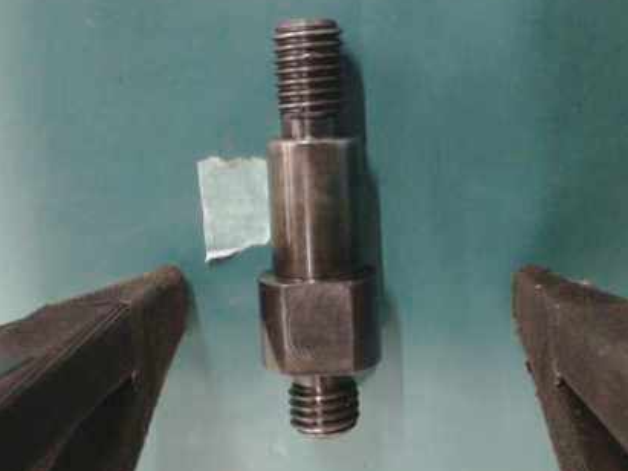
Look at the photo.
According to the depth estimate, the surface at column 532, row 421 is 170 millimeters from the camera.
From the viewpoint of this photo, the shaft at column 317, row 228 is 150 millimeters away.
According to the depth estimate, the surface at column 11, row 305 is 168 millimeters from the camera.
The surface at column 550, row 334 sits 141 millimeters from the camera.
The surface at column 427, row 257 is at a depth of 165 millimeters.
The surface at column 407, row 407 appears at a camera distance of 170 millimeters.
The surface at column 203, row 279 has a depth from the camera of 166 millimeters.
